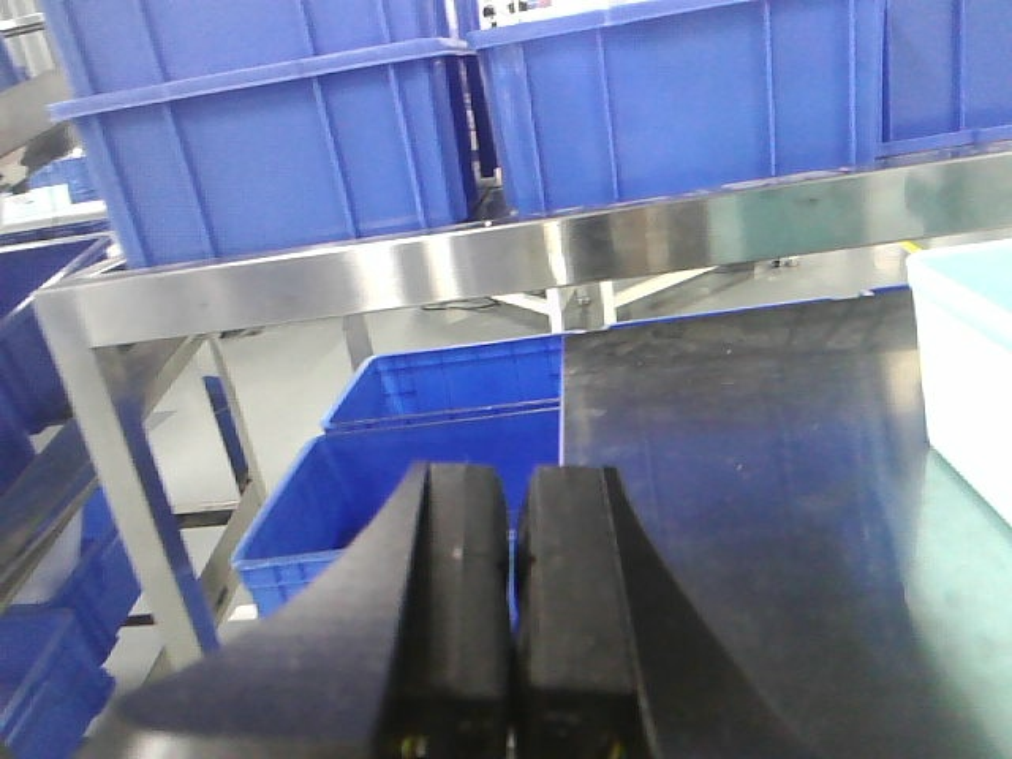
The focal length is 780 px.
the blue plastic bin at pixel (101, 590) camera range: 127 cm
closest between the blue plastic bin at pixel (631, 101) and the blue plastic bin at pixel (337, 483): the blue plastic bin at pixel (631, 101)
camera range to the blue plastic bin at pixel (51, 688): 109 cm
